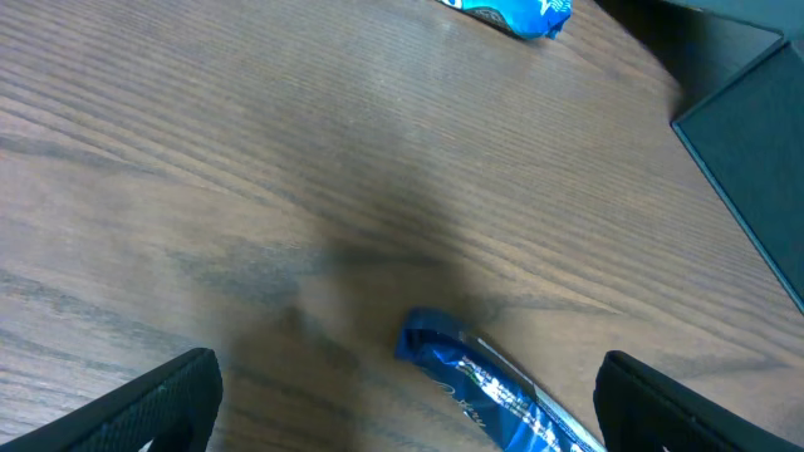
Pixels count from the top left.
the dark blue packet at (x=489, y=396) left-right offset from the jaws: 4 centimeters right
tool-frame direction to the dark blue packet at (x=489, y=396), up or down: down
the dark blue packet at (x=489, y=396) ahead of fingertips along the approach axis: 5 centimeters
